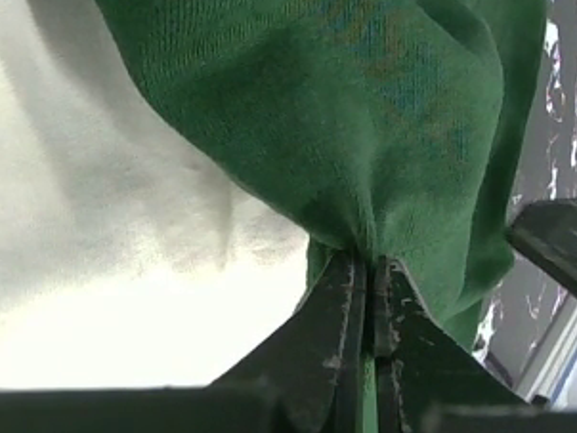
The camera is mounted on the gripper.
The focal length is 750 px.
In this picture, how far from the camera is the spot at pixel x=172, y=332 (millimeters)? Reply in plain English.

Judging by eye, the spot at pixel x=172, y=332 is 170 mm from the camera.

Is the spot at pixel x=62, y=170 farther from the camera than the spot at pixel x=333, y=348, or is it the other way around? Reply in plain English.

Seen from the camera, of the spot at pixel x=62, y=170 and the spot at pixel x=333, y=348 the further one is the spot at pixel x=62, y=170.

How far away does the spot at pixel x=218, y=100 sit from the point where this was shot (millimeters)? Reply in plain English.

Measured from the camera, the spot at pixel x=218, y=100 is 127 mm away.

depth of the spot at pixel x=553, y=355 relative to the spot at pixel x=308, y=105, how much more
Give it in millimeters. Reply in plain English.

The extra depth of the spot at pixel x=553, y=355 over the spot at pixel x=308, y=105 is 405 mm.

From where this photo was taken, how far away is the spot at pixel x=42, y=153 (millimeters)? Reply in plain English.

The scene depth at the spot at pixel x=42, y=153 is 131 mm.

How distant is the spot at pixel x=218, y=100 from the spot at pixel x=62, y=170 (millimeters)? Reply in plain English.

As the crow flies, the spot at pixel x=62, y=170 to the spot at pixel x=218, y=100 is 31 mm.

